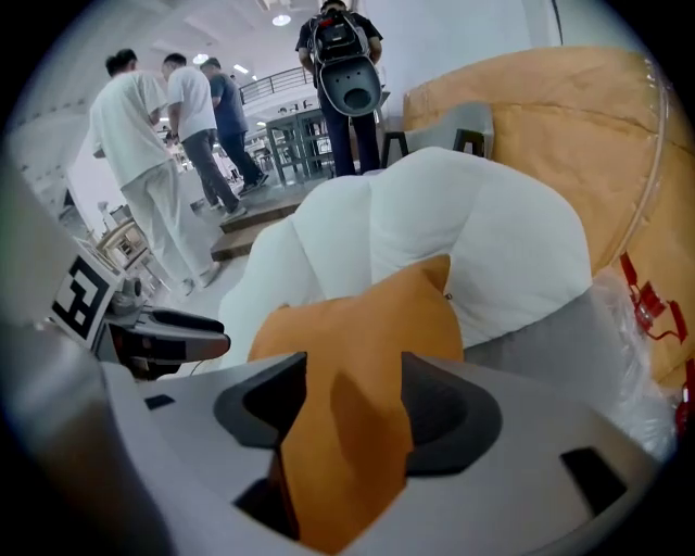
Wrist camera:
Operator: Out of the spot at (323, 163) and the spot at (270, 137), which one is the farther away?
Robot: the spot at (323, 163)
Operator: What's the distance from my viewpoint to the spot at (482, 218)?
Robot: 0.21m
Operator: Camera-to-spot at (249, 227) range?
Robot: 1.36m
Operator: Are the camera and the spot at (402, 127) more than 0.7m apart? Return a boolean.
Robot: true
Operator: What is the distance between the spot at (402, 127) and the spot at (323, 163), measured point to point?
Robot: 1.17m
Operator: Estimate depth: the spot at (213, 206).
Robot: 1.48m
